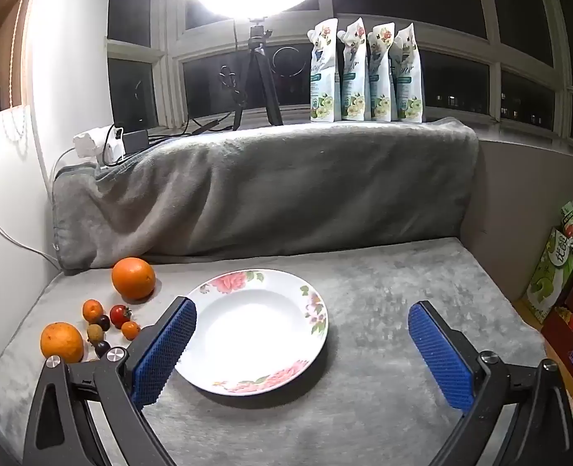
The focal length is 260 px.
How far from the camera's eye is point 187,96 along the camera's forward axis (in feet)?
3.353

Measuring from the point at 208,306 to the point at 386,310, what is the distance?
0.220 meters

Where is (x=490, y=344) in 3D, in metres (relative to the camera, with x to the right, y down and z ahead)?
(0.226, 0.127, 0.198)

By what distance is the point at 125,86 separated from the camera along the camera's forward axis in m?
0.722

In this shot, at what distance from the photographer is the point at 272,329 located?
0.279 meters

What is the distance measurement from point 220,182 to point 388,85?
15.01 inches

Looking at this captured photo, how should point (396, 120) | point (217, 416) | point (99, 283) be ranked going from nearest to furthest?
point (217, 416)
point (99, 283)
point (396, 120)

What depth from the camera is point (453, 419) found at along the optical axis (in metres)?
0.144

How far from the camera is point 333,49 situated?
39.6 centimetres

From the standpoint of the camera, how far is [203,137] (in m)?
0.355

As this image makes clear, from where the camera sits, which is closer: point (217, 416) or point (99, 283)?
point (217, 416)

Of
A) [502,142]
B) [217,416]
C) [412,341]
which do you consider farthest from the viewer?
[502,142]

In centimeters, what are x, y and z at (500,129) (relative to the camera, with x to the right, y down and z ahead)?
(113.2, -55.3, 92.5)

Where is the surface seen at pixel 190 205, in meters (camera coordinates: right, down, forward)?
(-0.148, -0.042, 0.372)

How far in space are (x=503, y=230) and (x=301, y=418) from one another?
521mm

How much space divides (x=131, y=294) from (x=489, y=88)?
161.5 centimetres

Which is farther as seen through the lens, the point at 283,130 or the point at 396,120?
the point at 396,120

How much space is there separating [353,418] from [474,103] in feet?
4.681

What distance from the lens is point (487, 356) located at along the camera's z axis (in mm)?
59

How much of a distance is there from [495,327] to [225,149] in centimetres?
42.8

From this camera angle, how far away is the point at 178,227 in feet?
1.289

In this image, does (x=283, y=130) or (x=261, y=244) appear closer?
(x=283, y=130)

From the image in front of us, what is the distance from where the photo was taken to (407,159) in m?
0.338
